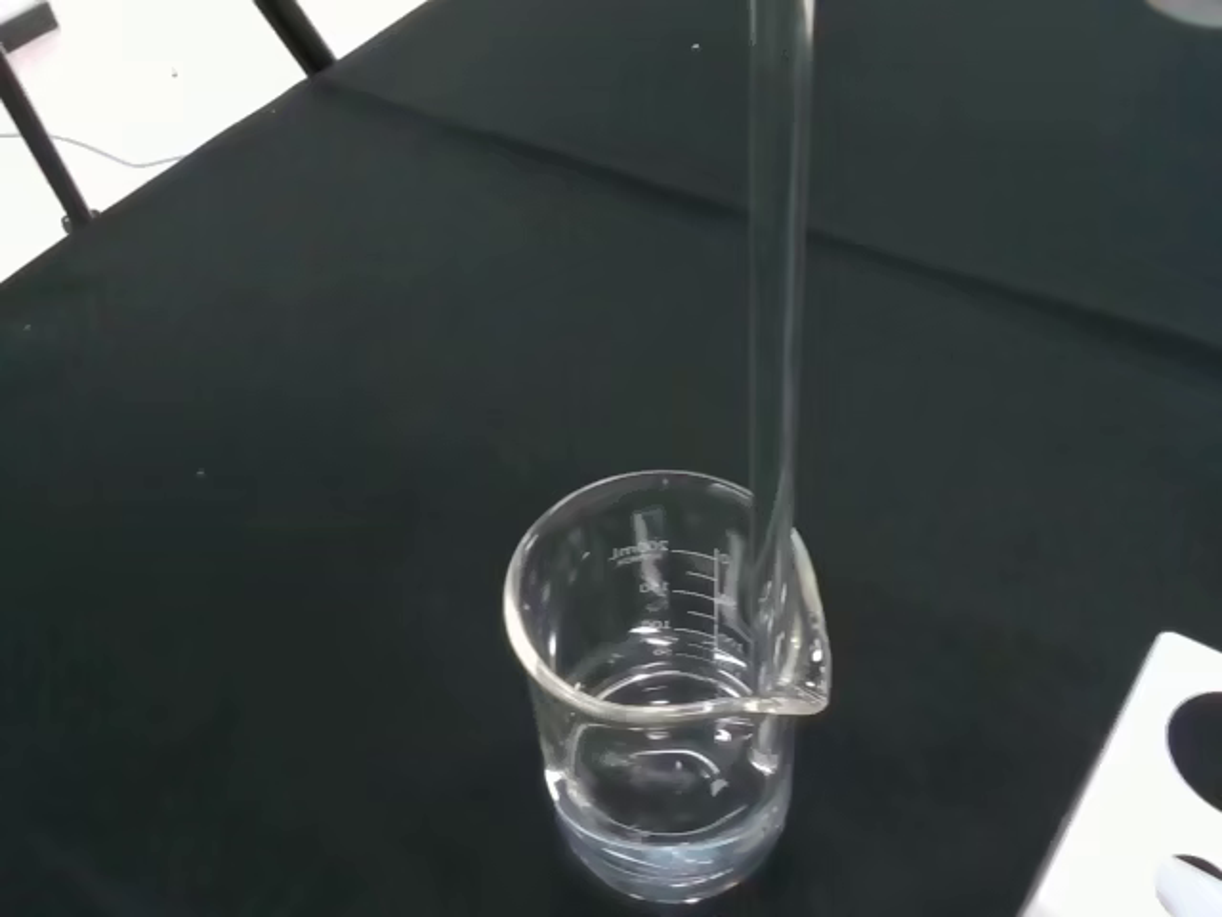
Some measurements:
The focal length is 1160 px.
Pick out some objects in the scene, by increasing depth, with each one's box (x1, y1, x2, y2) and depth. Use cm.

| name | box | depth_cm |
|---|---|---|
| white rack with holes | [1023, 632, 1222, 917] | 22.5 |
| clear glass beaker | [504, 472, 831, 902] | 31.5 |

